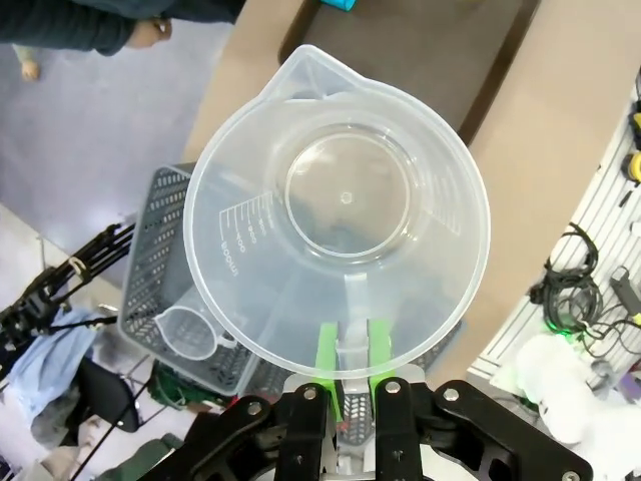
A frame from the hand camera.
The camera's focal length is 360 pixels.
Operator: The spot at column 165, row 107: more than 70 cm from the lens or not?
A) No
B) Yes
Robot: B) Yes
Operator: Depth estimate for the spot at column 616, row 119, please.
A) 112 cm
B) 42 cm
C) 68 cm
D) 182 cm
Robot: B) 42 cm
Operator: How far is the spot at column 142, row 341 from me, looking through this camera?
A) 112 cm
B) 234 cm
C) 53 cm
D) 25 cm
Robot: C) 53 cm
